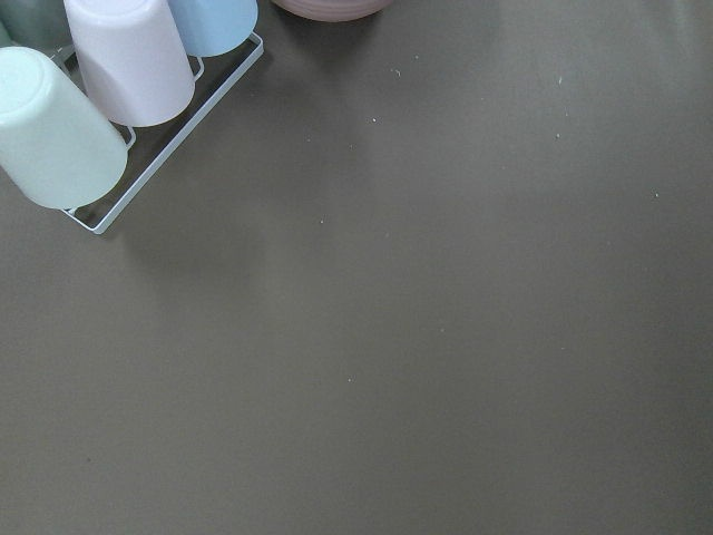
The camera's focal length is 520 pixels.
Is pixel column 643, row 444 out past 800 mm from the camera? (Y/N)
N
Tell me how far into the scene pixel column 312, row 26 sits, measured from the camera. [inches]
Somewhere near 19.6 in.
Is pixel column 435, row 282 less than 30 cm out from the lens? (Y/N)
N
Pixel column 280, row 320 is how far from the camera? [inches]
Close to 17.5 in.
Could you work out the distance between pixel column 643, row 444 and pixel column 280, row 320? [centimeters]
Close to 34.1 cm.
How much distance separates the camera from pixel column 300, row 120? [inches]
Roughly 18.9 in from the viewpoint.
